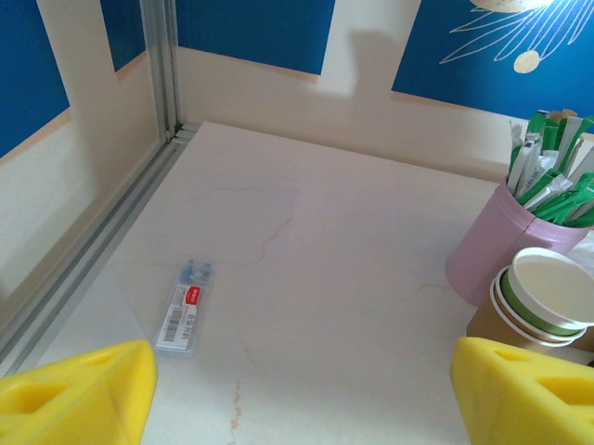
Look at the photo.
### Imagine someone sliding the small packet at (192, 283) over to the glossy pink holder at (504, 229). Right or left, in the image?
Right.

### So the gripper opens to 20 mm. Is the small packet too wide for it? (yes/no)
Yes.

